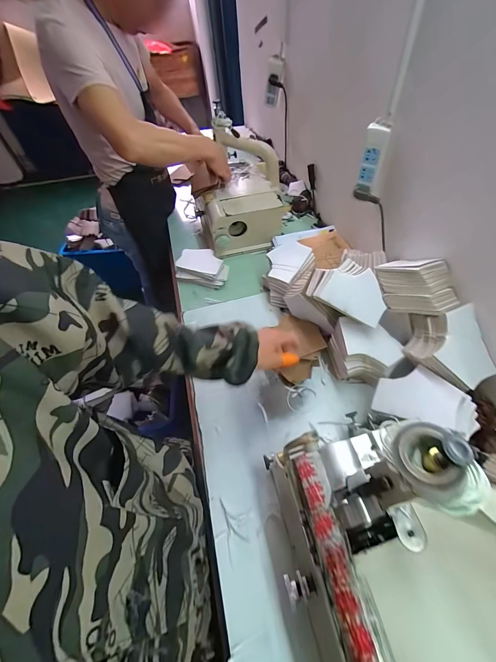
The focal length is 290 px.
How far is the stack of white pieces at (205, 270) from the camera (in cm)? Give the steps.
Edges: (174, 268), (228, 268)
True span ~ 15.8 cm
Span in pixels = 228 - 174 = 54 px
Depth = focal length * true span / span in pixels = 290 * 15.8 / 54 = 84.9 cm
